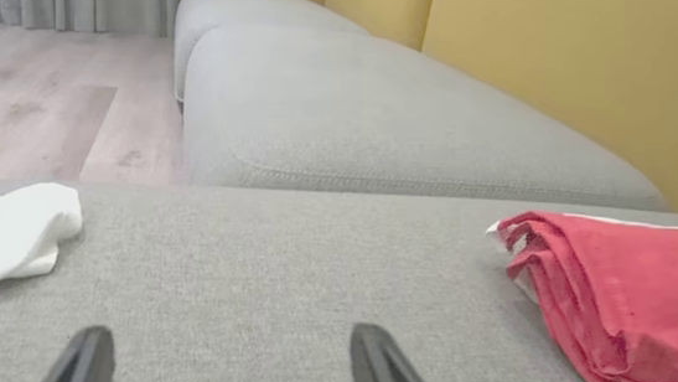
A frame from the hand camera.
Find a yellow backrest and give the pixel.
[674, 46]
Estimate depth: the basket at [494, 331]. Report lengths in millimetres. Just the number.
Not in the image
